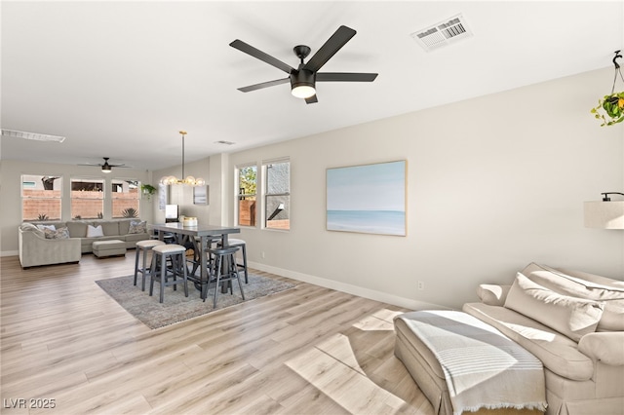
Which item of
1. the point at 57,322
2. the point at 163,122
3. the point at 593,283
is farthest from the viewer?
the point at 163,122

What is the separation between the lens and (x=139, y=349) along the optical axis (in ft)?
8.82

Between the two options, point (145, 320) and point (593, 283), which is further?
point (145, 320)

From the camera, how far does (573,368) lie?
170cm

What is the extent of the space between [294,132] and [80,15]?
127 inches

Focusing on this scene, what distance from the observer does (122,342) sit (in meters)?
2.81

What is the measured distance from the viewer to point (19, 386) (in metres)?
2.13

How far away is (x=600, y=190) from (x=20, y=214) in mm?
11674

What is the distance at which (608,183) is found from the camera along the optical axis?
8.29 ft

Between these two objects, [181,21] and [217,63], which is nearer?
[181,21]

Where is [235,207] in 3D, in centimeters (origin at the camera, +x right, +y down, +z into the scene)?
(-176, -1, 664)

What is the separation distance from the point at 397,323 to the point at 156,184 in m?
9.67

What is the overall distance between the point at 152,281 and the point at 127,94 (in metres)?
2.62

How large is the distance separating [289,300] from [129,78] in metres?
3.20

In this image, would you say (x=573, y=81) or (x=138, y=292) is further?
(x=138, y=292)

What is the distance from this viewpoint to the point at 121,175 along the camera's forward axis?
9.42 meters

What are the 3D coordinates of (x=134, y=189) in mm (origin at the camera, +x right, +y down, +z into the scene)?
(-6057, -614, 9812)

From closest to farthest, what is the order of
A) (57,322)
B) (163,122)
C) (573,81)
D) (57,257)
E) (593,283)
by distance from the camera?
(593,283) < (573,81) < (57,322) < (163,122) < (57,257)

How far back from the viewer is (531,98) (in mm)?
2891

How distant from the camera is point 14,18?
1.88 m

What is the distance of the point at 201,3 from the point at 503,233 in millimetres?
3356

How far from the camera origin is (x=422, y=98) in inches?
130

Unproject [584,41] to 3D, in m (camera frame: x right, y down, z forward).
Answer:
(2.05, -1.25, 2.17)
